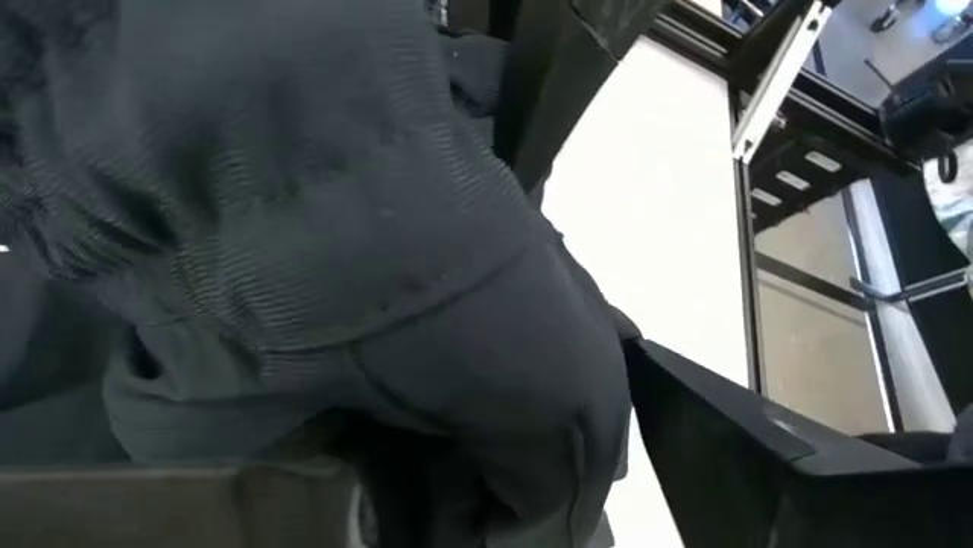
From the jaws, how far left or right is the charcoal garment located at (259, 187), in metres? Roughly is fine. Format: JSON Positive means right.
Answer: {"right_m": -0.04}
